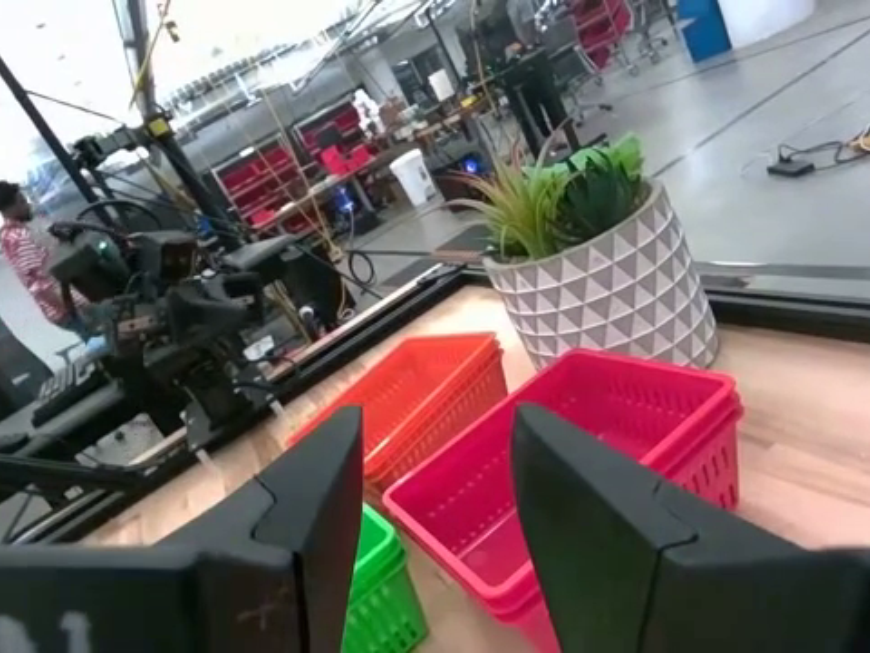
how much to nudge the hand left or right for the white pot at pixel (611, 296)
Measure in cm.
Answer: I'd say 14.1 cm right.
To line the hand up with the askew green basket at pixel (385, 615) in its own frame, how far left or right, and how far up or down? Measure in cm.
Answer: Aligning the claw with the askew green basket at pixel (385, 615) in the gripper's frame takes 0.7 cm left and 18.5 cm down.
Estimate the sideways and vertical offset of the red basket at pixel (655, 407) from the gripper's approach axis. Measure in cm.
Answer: To center the red basket at pixel (655, 407) on the tool axis, the gripper moves 14.2 cm right and 9.7 cm down.
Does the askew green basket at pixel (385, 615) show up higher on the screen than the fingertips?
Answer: No.
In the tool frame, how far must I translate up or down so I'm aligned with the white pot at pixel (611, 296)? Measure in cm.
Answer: The gripper's vertical error to the white pot at pixel (611, 296), expressed in its own frame, is 5.8 cm down.
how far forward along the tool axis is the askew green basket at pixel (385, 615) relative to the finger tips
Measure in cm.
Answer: Approximately 13.2 cm.
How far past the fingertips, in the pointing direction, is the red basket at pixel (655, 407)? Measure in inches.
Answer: It's 7.5 in.
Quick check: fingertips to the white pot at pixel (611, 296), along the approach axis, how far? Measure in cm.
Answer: The white pot at pixel (611, 296) is 26.8 cm ahead.
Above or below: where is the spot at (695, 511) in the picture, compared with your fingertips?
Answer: In the picture, the spot at (695, 511) is below the fingertips.
